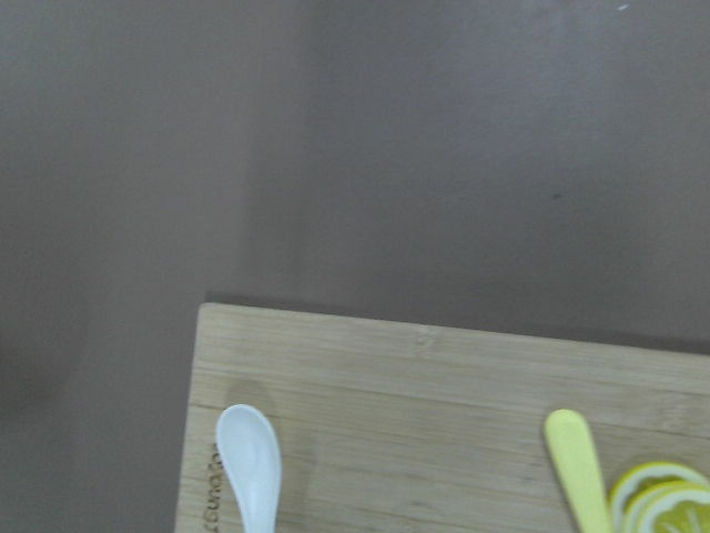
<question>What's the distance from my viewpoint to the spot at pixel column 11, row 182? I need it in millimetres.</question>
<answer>approx. 375 millimetres</answer>
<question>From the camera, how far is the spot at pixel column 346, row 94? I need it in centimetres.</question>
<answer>approx. 33.4 centimetres</answer>
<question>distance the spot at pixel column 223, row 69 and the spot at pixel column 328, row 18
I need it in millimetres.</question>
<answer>approx. 79 millimetres</answer>
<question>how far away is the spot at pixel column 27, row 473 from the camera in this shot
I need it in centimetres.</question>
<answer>approx. 35.4 centimetres</answer>
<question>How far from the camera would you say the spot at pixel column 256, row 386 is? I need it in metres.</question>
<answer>approx. 0.313 metres</answer>
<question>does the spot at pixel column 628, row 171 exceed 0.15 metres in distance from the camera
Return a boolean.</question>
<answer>true</answer>
